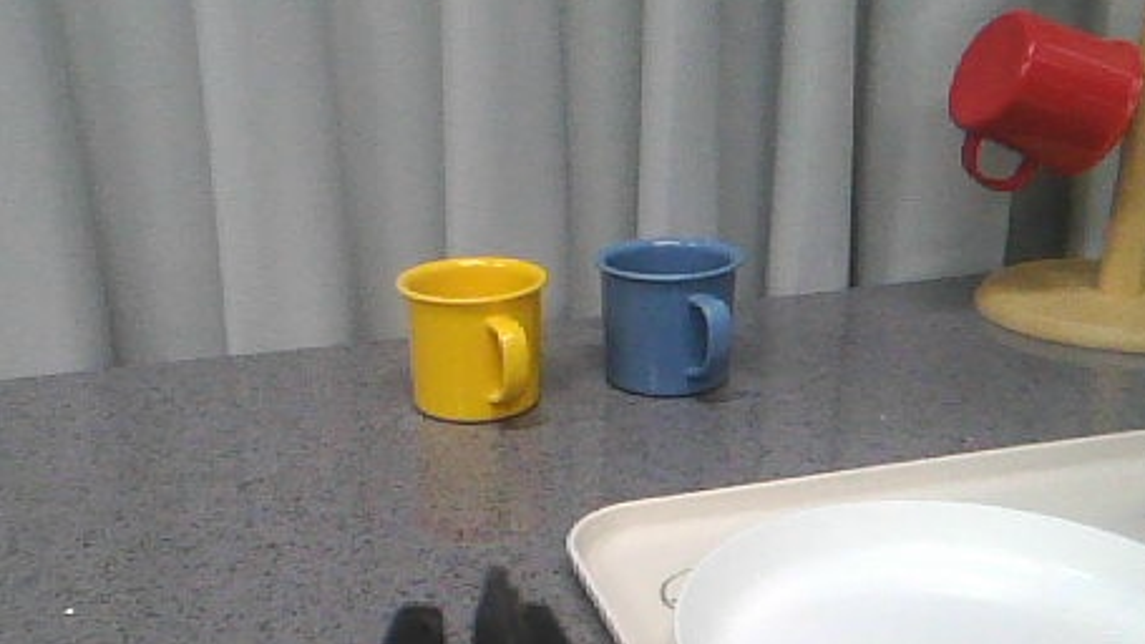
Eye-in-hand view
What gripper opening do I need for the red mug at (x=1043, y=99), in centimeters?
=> 10.0 cm
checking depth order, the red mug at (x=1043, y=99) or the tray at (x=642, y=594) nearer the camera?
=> the tray
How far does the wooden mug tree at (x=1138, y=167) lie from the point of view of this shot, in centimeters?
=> 71.2 cm
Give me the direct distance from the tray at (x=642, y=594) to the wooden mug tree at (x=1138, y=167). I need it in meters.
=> 0.453 m
